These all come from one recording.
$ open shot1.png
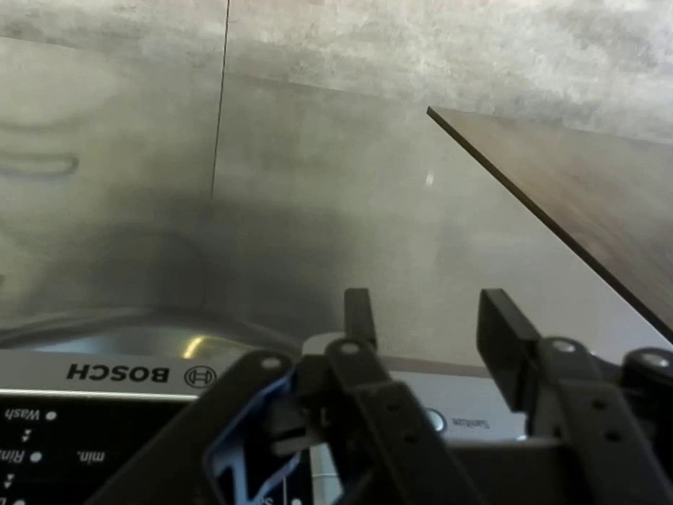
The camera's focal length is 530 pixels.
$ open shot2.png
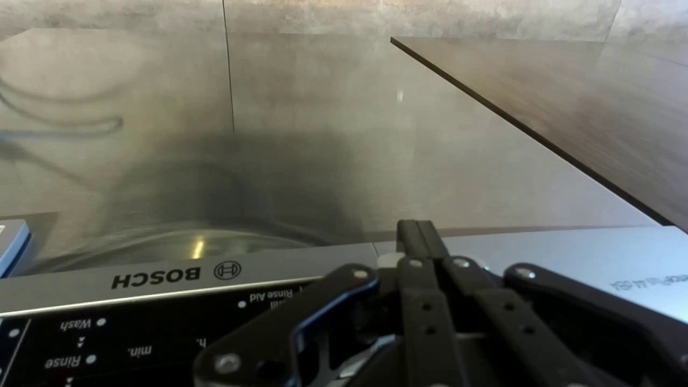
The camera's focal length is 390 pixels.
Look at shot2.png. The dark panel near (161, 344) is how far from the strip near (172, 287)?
approx. 2.5 centimeters
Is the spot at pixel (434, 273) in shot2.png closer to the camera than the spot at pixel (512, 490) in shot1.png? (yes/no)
no
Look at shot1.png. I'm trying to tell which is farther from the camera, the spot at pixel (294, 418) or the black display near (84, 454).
the black display near (84, 454)
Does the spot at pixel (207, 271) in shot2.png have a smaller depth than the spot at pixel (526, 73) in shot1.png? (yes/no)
yes
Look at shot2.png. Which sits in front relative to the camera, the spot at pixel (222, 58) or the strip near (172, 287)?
the strip near (172, 287)
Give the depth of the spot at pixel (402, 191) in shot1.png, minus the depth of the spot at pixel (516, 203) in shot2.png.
20.1 centimeters
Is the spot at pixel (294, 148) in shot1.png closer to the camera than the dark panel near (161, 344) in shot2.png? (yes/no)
no
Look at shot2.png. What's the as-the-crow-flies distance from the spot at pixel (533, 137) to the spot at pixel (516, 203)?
approx. 13.9 centimeters
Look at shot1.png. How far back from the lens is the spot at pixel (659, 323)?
approx. 34.8 centimeters
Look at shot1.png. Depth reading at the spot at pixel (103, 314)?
approx. 24.8 centimeters
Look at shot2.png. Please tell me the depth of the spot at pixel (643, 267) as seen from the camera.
approx. 21.3 centimeters
